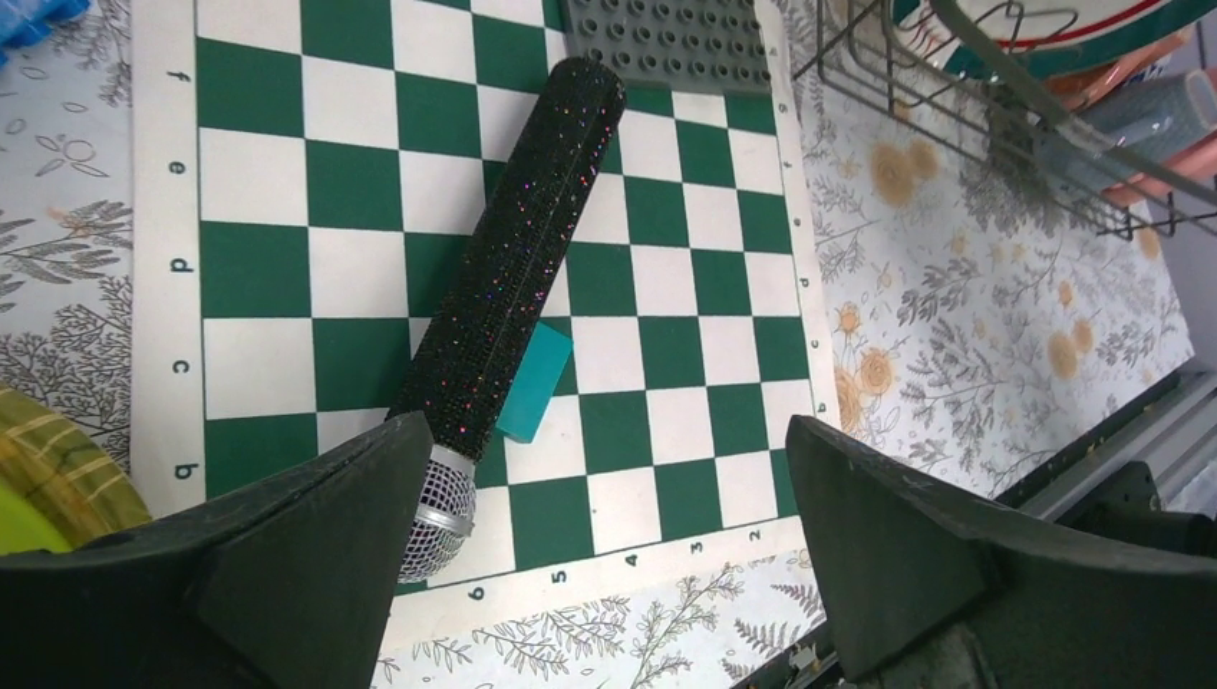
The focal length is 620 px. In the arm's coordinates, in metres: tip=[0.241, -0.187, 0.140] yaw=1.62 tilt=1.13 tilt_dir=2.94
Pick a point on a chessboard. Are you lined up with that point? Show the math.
Chessboard: pixel (332, 114)
Where the gripper would land, going straight down: (490, 445)
Gap right in the picture ≈ -0.064 m
Gap up in the picture ≈ 0.137 m
Picture right, in the arm's axes = (cos(yaw), sin(yaw)) = (cos(1.62), sin(1.62)) = (-0.049, 0.999)
Picture up, in the arm's axes = (-sin(yaw), cos(yaw)) = (-0.999, -0.049)
Move = gap right * picture right + gap up * picture up = -0.064 * (-0.049, 0.999) + 0.137 * (-0.999, -0.049) = (-0.134, -0.071) m
Target = tip + move = (0.241, -0.187) + (-0.134, -0.071) = (0.107, -0.258) m
Distance to move = sqrt((-0.134)^2 + (-0.071)^2) = 0.152 m
Lined up (within 0.02 m)? 0.152 >= 0.02, so no
